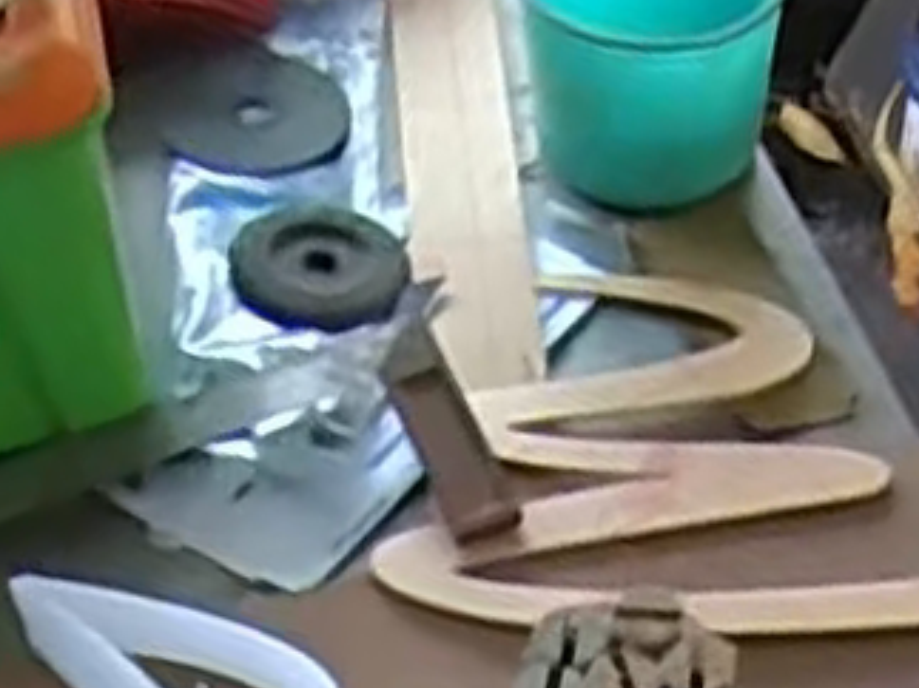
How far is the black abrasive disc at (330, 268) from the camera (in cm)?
80.9
